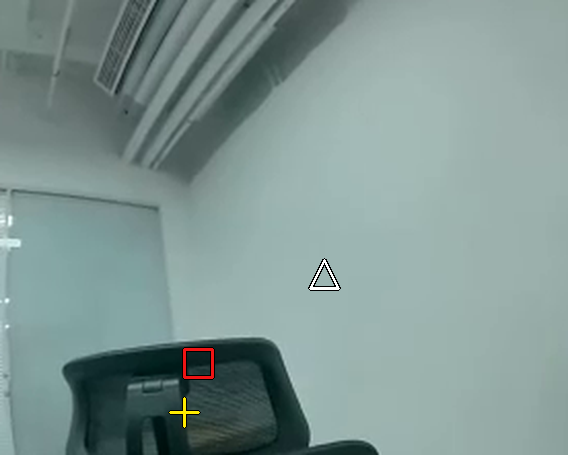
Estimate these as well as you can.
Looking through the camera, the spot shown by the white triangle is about 1485 millimetres away.
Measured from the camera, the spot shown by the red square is 295 millimetres away.
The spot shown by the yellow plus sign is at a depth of 233 millimetres.
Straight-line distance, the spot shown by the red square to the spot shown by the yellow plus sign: 66 millimetres.
